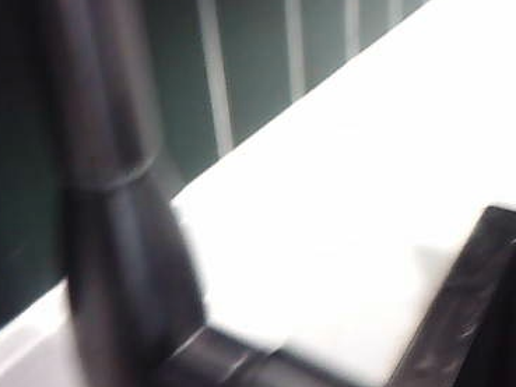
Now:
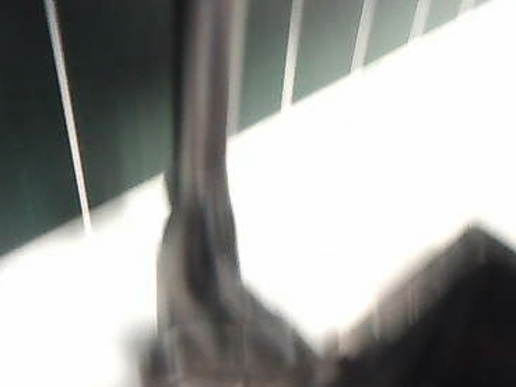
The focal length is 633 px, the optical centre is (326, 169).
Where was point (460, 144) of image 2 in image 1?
[444, 156]
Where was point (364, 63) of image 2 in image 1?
[305, 86]
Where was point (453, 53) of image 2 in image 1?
[399, 68]
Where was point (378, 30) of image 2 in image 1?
[310, 45]
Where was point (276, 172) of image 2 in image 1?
[236, 239]
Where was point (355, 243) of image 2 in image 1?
[367, 295]
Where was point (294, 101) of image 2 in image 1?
[234, 142]
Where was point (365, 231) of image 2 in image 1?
[374, 277]
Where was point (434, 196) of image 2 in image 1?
[440, 215]
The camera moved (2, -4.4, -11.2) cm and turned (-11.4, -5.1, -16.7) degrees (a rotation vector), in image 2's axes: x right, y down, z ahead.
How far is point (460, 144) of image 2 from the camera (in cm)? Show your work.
Same point in image 1: (444, 156)
Lens distortion: small
Without the rotation = (444, 156) rotated by (11.4, 5.1, 16.7) degrees = (523, 73)
Parallax in y = 73 - 144 = -71 px
Pixels from centre = 73 - 169 = -96 px
Depth = (focal length * move down - pixels from centre * move ahead) / parallax = (633 * (-4.4) - (-96) * (-11.2)) / (-71) = (-2785.2 - 1075.2) / (-71) = -3860.4 / (-71) = 54.4 cm
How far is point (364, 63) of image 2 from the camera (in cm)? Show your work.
Same point in image 1: (305, 86)
Lens distortion: small
Without the rotation = (305, 86) rotated by (11.4, 5.1, 16.7) degrees = (406, -40)
Parallax in y = -40 - 63 = -103 px
Pixels from centre = -40 - 169 = -209 px
Depth = (focal length * move down - pixels from centre * move ahead) / parallax = (633 * (-4.4) - (-209) * (-11.2)) / (-103) = (-2785.2 - 2340.8) / (-103) = -5126 / (-103) = 49.8 cm
